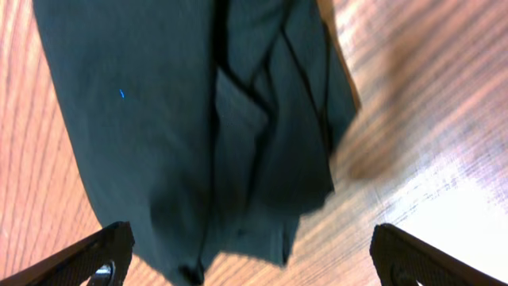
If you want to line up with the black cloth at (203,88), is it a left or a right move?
Left.

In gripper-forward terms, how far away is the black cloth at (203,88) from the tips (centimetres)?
5 centimetres.

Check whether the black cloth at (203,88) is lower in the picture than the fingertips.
No.

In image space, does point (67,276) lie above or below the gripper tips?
Below.

